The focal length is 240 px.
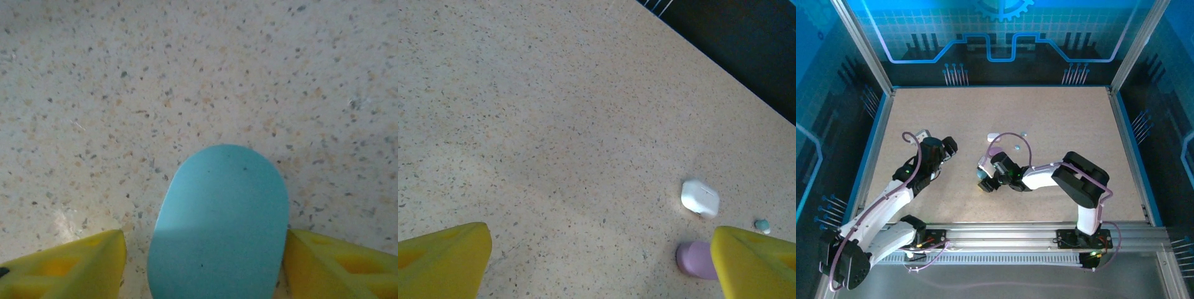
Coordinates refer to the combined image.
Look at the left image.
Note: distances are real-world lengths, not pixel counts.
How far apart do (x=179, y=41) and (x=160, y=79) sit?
0.03m

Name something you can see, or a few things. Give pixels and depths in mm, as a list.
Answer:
- closed teal case (217, 218): 75 mm

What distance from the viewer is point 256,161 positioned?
0.08 metres

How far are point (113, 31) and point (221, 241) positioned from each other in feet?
0.42

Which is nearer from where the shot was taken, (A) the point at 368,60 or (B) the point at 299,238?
(B) the point at 299,238

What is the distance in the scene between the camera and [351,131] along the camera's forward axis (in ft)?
0.36

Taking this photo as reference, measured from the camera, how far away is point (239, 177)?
3.13 inches

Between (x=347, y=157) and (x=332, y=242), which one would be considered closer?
(x=332, y=242)

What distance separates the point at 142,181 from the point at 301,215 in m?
0.07

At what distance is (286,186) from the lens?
4.05 inches

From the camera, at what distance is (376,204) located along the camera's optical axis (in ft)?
0.32

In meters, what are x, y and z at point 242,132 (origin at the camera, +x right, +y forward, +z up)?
(0.020, 0.112, 0.009)

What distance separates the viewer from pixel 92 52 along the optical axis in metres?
0.13

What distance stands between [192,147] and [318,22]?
99mm

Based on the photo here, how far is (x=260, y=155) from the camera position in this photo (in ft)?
0.27

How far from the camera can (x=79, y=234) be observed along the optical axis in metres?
0.10

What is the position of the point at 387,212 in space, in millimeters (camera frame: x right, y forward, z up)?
(76, 97, -24)

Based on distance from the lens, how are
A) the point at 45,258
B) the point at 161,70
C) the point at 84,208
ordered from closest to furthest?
the point at 45,258, the point at 84,208, the point at 161,70
